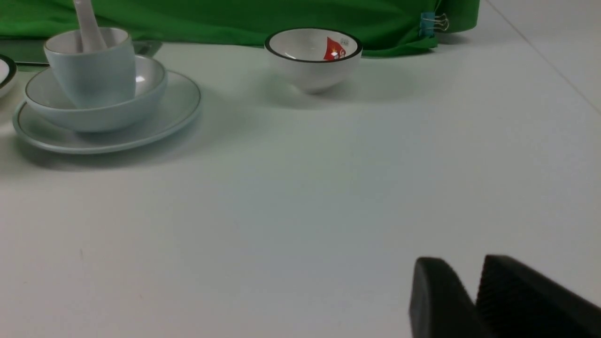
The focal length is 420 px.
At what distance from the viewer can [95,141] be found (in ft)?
1.288

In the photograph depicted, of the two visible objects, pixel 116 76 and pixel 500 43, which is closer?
pixel 116 76

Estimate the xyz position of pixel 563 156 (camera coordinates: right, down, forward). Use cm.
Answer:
(25.0, -2.0, 42.3)

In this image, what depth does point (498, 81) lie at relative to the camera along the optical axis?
0.563 m

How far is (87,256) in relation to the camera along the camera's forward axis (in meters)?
0.299

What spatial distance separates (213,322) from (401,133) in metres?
0.279

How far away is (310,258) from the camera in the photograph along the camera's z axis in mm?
304

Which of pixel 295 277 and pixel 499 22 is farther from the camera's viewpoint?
pixel 499 22

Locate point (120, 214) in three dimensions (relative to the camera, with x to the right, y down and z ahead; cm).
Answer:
(-14.8, 2.9, 33.5)

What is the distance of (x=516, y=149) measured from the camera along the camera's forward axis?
16.91 inches

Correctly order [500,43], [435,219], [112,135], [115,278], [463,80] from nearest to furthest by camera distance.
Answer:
[115,278], [435,219], [112,135], [463,80], [500,43]

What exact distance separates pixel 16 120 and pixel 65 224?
15.4cm

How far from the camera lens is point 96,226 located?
1.060ft

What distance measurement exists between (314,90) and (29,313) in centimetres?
35.2

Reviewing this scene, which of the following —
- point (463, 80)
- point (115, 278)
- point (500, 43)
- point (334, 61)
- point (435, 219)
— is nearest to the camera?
point (115, 278)

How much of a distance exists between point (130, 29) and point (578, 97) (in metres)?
0.610

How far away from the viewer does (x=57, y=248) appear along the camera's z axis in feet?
0.998

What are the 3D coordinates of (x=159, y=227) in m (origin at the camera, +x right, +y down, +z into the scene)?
(-0.114, 0.039, 0.324)

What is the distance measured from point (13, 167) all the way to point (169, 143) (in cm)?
13.3

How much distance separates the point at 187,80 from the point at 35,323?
30.1 cm

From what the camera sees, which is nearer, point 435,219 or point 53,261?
point 53,261

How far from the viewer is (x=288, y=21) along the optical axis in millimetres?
613

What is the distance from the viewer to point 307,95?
1.676ft
